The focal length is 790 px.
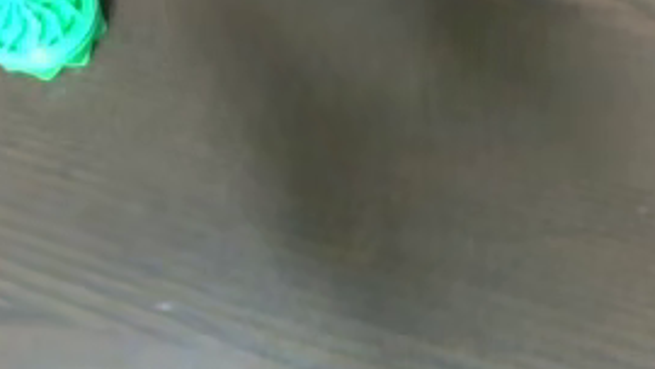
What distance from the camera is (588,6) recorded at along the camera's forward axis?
0.356 m

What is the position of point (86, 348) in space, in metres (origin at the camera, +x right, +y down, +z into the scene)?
(-0.094, 0.064, 0.323)

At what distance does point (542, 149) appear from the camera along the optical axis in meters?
0.342

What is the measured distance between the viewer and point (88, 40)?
33.2 centimetres

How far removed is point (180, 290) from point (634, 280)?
0.191 metres

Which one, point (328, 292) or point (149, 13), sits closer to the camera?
point (328, 292)

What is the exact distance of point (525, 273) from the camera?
0.332m

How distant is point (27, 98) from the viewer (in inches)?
13.43

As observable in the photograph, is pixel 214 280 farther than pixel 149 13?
No

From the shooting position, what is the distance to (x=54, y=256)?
1.079 feet

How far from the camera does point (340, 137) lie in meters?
0.341

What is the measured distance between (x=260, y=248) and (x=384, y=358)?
2.66 inches

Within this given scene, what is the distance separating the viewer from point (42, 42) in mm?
322

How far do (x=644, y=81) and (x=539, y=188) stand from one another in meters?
0.073

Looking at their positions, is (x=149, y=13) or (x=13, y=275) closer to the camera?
(x=13, y=275)

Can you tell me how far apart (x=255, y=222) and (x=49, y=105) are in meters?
0.100

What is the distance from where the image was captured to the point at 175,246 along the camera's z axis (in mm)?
331

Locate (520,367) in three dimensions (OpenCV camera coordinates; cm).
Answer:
(8.0, 7.6, 32.4)

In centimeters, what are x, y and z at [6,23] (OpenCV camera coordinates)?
(-12.6, -6.4, 32.2)

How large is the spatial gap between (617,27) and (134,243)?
0.235 metres

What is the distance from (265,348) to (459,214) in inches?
3.84
